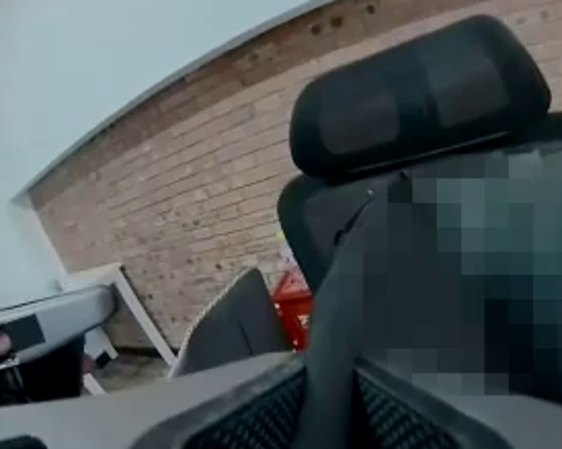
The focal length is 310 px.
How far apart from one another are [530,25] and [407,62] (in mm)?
735

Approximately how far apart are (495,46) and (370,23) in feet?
2.278

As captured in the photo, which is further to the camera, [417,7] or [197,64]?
[197,64]

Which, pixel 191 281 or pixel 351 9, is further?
pixel 191 281

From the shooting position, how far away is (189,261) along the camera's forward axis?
5.043 ft

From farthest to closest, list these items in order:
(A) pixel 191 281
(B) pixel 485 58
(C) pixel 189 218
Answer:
(A) pixel 191 281
(C) pixel 189 218
(B) pixel 485 58

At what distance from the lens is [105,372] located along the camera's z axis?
7.054 feet

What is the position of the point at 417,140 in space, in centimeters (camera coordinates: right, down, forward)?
(18.0, -11.3, 37.8)

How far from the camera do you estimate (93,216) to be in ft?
5.625

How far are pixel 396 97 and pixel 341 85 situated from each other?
0.280 feet

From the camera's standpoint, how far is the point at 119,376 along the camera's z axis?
6.706ft

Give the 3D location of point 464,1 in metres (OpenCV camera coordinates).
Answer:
(0.525, -0.665, 0.686)

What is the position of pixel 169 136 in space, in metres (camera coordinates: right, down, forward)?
(-0.480, -0.368, 1.273)

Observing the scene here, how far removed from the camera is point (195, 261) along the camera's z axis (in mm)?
1521

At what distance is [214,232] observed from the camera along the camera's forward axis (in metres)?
1.398

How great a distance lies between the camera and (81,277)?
5.925 ft

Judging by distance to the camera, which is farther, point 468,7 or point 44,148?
point 44,148

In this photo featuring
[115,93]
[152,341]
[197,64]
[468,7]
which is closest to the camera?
[468,7]

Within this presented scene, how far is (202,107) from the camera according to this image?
3.806ft

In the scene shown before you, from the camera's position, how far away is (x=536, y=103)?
10.40 inches

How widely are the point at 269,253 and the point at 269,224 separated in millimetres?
136

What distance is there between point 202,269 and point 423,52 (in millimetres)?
1392

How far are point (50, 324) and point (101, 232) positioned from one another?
1.814 m
